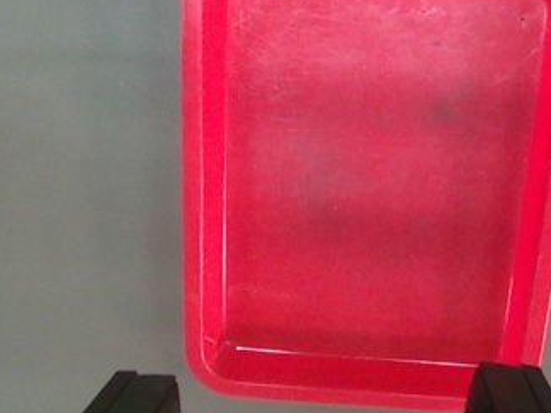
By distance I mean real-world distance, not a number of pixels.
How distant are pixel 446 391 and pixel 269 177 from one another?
21.0 cm

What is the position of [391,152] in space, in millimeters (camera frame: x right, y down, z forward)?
(84, -39, 464)

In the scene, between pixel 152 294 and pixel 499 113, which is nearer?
pixel 499 113

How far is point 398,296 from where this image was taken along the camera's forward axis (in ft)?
1.633

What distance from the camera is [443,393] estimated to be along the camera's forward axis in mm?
493

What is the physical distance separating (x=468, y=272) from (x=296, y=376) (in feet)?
0.501

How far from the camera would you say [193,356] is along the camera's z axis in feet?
1.675

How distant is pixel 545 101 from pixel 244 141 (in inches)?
8.42

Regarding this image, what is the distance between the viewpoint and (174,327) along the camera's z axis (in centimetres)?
53.8

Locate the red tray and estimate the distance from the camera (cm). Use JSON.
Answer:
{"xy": [204, 172], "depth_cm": 46.9}

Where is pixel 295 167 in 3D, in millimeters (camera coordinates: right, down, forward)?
(15, -29, 480)

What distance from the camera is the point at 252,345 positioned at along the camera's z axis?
0.532 metres

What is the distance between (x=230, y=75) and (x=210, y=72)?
1.9 cm

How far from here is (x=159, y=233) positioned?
1.687 feet

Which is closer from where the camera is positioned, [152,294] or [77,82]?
[77,82]

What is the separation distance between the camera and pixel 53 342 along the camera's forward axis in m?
0.560

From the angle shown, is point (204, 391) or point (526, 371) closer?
point (526, 371)

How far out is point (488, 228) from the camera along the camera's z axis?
469 mm
